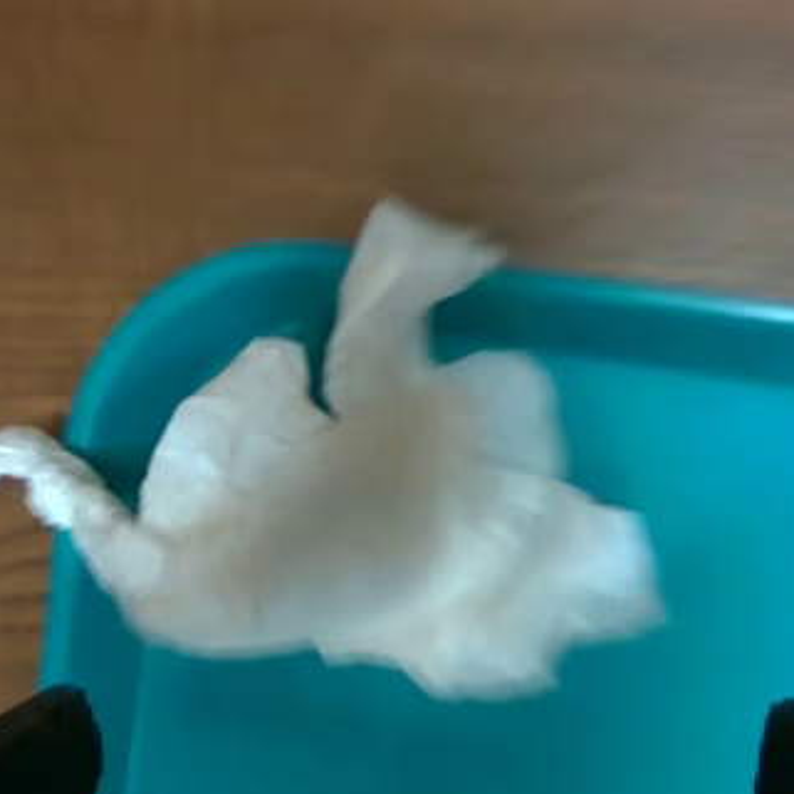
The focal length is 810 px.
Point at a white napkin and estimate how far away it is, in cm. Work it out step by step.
Location: (369, 533)
Edge pixels: (145, 633), (552, 394)
Size in the image = √((552 − 145)² + (633 − 394)²) = 472 px
Physical size ≈ 8.9 cm
Depth = focal length × physical size / size in the image = 810 × 8.9 / 472 = 15.3 cm
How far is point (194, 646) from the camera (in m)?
0.149
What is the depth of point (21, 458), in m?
0.164
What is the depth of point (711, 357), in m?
0.165
